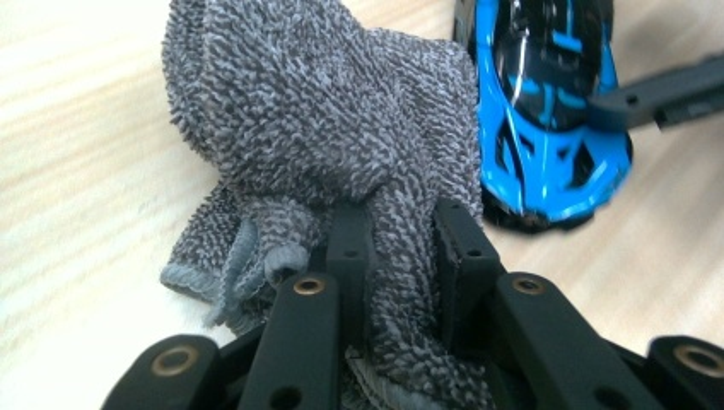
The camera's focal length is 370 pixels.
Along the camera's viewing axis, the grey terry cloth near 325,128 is 0.082 meters out.
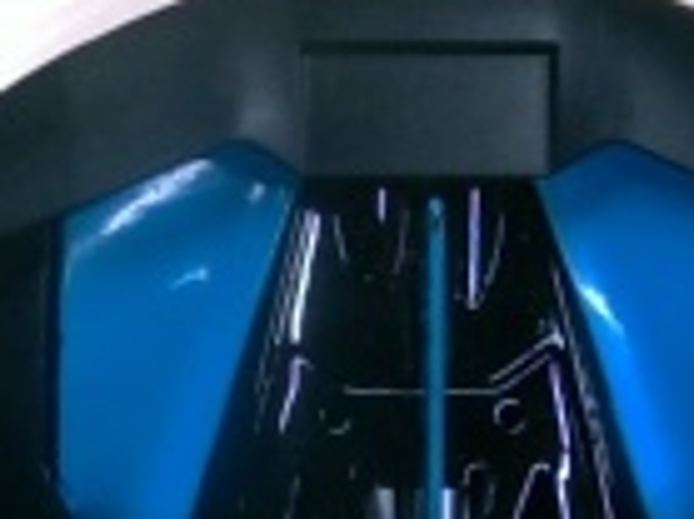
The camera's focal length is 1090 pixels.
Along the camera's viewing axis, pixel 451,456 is 0.076 meters out.
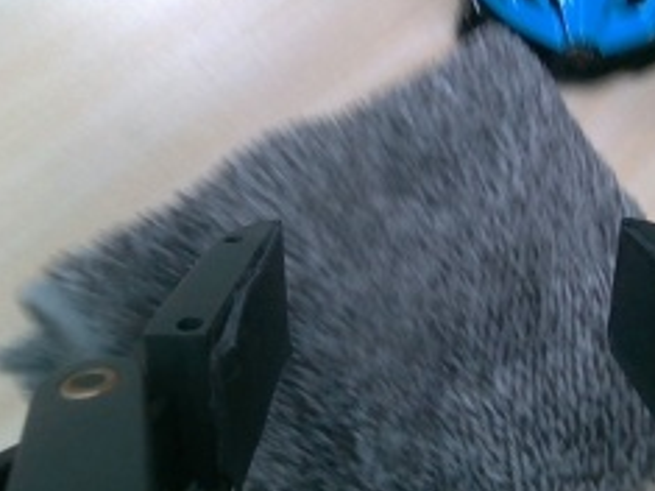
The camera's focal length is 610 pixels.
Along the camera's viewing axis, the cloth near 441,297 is 0.146 meters out.
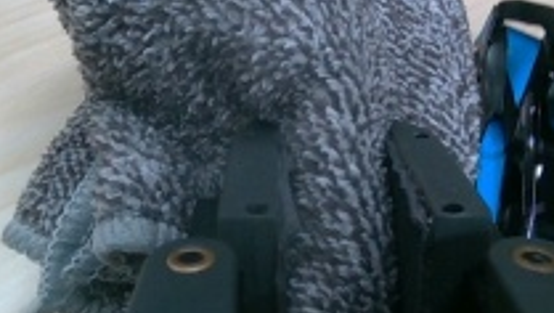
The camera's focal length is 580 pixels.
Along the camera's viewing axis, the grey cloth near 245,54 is 0.078 meters out.
